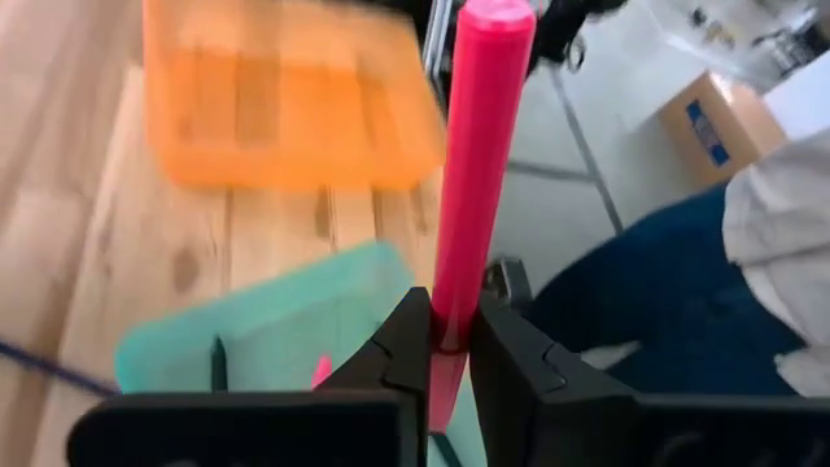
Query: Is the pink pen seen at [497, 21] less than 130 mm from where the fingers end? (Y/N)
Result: Y
